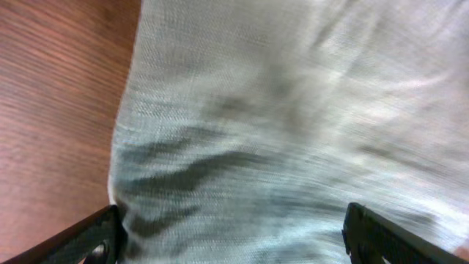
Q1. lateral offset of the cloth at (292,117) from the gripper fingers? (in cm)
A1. right: 3.1 cm

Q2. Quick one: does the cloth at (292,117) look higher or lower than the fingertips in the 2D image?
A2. higher

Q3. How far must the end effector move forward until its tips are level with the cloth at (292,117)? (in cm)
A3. approx. 4.6 cm

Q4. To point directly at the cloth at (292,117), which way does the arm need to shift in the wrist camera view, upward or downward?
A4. up

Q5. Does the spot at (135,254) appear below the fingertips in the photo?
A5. yes

